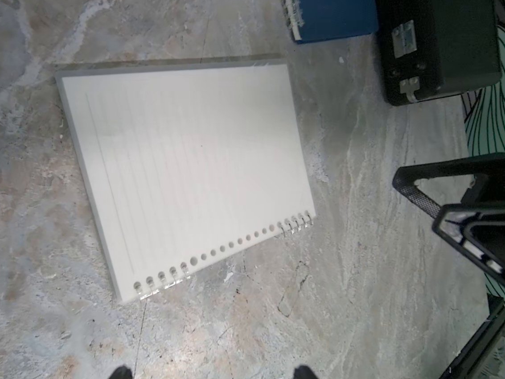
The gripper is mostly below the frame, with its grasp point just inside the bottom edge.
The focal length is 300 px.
wrist image vertical delta from the gripper axis to the black hard case @ x=432, y=13	5 inches up
the black hard case @ x=432, y=13 left/right from fingers	10 inches right
fingers to the black hard case @ x=432, y=13 forward along the gripper's pointing direction	13 inches
